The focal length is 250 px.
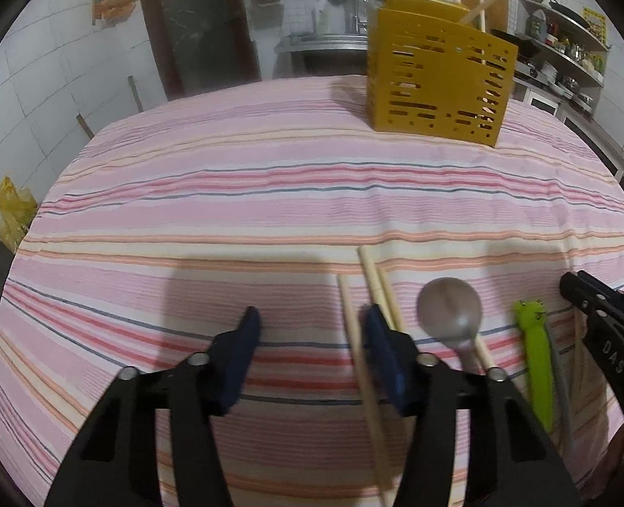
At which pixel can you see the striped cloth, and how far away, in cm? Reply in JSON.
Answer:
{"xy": [270, 203], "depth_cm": 16.9}

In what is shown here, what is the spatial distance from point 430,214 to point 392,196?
30 mm

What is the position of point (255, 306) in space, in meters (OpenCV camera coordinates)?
(-0.029, 0.028, 0.126)

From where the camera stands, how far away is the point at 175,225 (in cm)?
16.4

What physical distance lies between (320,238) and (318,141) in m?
0.11

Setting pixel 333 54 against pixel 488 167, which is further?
pixel 333 54

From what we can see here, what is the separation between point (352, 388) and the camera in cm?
9.9

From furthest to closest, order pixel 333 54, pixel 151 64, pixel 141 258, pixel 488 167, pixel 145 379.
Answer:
pixel 151 64, pixel 333 54, pixel 488 167, pixel 141 258, pixel 145 379

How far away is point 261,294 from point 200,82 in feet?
5.57

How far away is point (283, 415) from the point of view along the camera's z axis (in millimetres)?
94

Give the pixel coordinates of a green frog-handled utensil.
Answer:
[535,357]

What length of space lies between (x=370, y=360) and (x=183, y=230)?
145mm

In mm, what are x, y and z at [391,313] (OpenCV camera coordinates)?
(40, 30, 119)

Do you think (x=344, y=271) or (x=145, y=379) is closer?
(x=145, y=379)

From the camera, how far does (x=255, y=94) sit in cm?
30.8

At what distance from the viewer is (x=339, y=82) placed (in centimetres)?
31.6

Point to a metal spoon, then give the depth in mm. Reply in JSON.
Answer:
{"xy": [450, 308], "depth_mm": 114}

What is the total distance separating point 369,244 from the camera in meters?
0.14

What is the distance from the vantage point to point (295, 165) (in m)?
0.19

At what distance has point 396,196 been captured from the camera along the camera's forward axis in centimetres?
16.6
